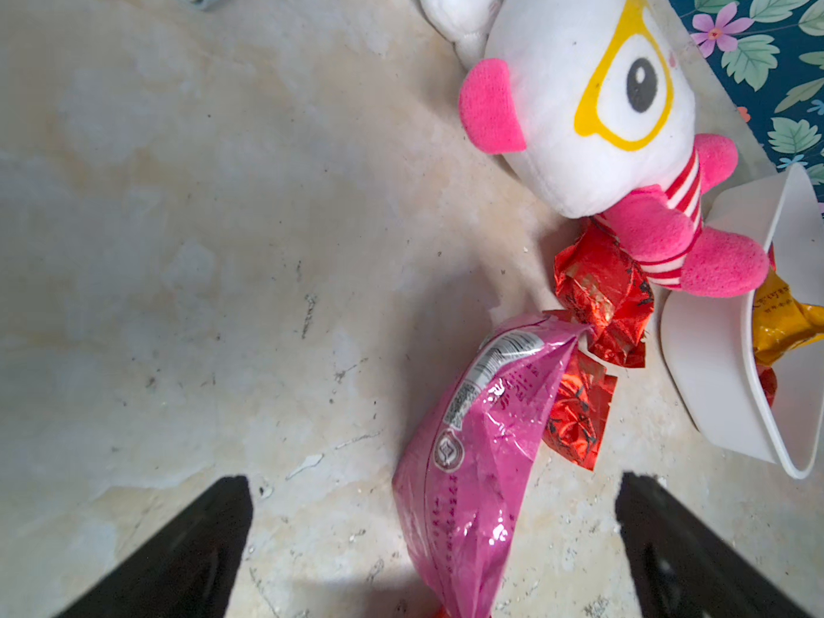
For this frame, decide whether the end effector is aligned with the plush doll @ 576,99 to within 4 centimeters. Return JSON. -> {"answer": false}
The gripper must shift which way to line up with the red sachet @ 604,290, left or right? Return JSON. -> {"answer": "right"}
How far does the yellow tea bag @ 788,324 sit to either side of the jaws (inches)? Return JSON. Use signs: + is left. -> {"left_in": -8.9}
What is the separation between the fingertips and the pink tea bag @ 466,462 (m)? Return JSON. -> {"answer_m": 0.058}
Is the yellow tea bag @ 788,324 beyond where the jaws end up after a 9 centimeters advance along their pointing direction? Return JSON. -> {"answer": true}
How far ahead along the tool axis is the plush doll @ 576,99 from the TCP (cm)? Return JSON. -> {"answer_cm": 11.3}
